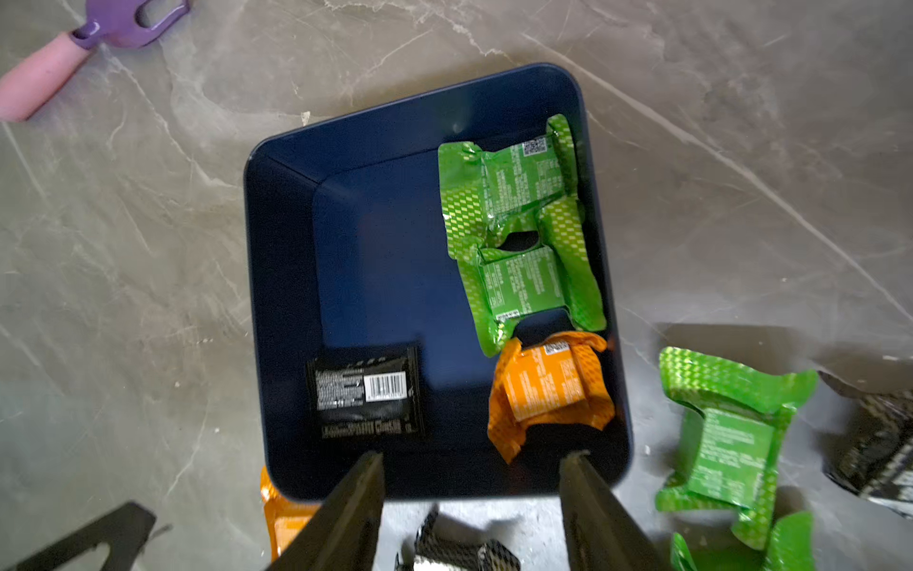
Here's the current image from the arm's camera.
### Please determine how far apart the black packet near column 366, row 403 and the green packet near column 509, row 191 are. In cm, please. Round it.
15

### What's the end-to-end length of the black packet near column 366, row 403? In cm, please. Round it.
7

